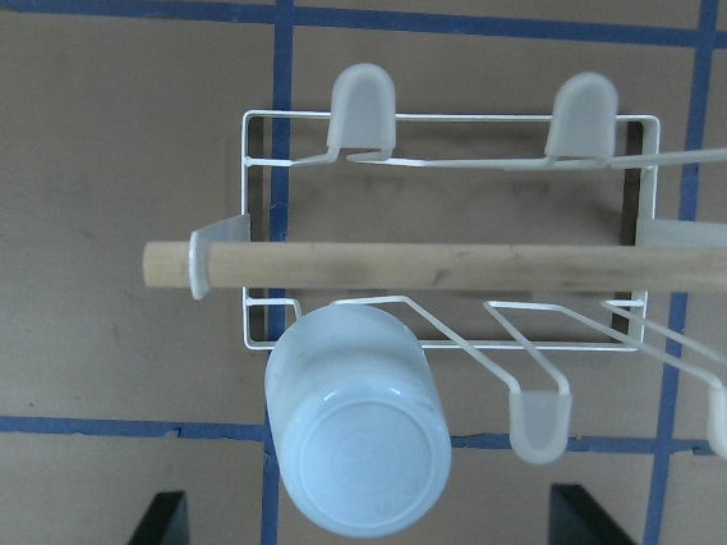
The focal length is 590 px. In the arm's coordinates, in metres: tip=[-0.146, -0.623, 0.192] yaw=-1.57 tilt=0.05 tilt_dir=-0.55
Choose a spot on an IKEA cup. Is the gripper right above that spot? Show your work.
IKEA cup: pixel (355, 448)
Going straight down, the gripper lands at: (355, 459)
Error right in the picture ≈ 0.000 m
Error up in the picture ≈ 0.003 m
Picture right, in the arm's axes = (cos(yaw), sin(yaw)) = (cos(-1.57), sin(-1.57)) = (0.001, -1.000)
Picture up, in the arm's axes = (-sin(yaw), cos(yaw)) = (1.000, 0.001)
Move = error right × picture right + error up × picture up = 0.000 × (0.001, -1.000) + 0.003 × (1.000, 0.001) = (0.003, 0.000) m
Goal = tip + move = (-0.146, -0.623) + (0.003, 0.000) = (-0.143, -0.623) m
Length of the move = √(0.003² + 0.000²) = 0.003 m
Lined up (within 0.02 m)? 0.003 < 0.02, so yes
